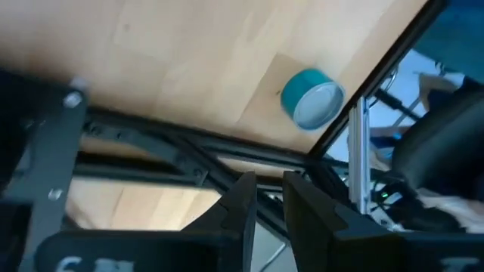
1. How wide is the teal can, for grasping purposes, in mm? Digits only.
68
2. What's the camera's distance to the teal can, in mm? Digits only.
255
